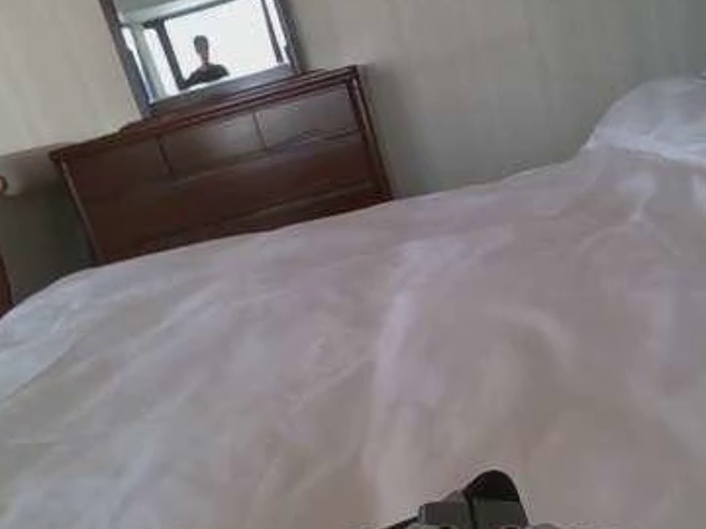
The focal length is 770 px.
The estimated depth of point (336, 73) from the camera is 9.1 feet.
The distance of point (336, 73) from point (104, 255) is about 3.6 feet.
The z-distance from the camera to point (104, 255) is 9.9 feet.
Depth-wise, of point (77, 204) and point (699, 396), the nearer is point (699, 396).
